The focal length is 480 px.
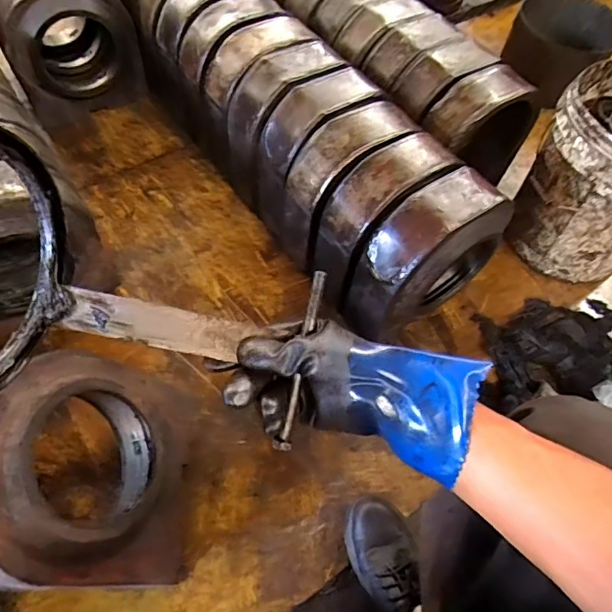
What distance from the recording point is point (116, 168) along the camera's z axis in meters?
1.226

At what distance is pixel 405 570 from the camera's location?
0.713 meters

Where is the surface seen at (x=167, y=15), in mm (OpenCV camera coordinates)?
(-322, -674, 1122)

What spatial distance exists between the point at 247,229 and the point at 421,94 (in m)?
0.482

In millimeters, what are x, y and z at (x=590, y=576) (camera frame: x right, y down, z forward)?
(189, 180, 322)

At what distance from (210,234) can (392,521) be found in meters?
0.720

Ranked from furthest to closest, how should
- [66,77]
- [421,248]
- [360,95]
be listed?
[66,77] → [360,95] → [421,248]

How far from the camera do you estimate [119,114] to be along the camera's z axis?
1333 millimetres

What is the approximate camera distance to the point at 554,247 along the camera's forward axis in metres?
1.131

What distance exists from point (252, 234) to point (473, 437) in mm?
848

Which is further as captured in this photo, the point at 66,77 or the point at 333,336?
the point at 66,77

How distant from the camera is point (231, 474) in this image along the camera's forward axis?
851mm

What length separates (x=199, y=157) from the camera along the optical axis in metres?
1.252

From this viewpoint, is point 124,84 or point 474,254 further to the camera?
point 124,84

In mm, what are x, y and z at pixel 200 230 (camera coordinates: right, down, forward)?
(-247, -178, 1135)

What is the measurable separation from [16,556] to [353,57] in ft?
3.688

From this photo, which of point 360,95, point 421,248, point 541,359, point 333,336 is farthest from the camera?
point 541,359

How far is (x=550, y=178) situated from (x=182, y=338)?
93.5 centimetres

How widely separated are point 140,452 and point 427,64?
3.146 ft

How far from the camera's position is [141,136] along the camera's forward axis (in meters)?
1.287

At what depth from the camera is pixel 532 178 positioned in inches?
44.09

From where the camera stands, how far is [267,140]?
949mm

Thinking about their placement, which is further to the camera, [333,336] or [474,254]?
[474,254]
